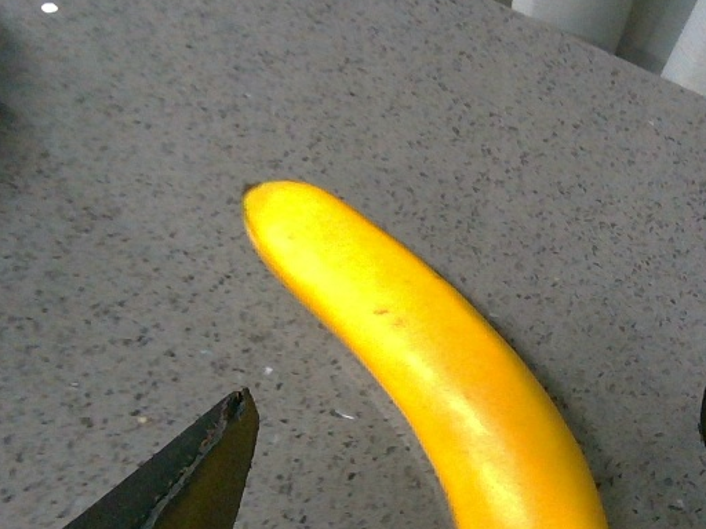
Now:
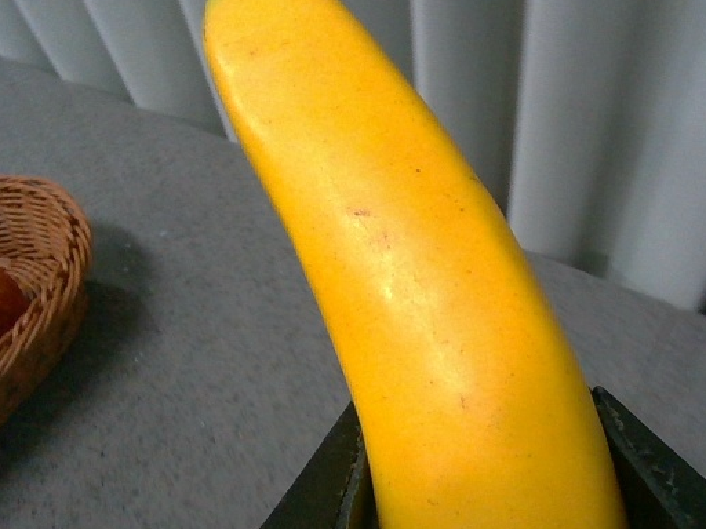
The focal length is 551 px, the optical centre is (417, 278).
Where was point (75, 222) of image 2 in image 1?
out of view
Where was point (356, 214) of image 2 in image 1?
moved
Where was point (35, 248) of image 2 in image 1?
out of view
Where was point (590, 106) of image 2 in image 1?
out of view
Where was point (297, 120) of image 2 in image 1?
moved
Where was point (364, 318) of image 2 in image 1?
moved
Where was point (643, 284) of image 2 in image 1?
out of view
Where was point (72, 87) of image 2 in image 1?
out of view
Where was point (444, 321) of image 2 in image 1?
moved
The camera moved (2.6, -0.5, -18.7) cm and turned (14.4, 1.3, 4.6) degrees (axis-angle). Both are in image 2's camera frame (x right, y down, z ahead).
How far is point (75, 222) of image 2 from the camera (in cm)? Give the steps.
Match in image 1: out of view, so can't triangulate
Depth ≈ 39.2 cm
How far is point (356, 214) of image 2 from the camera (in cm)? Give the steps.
Match in image 1: it moved, so can't triangulate
Depth ≈ 7.6 cm
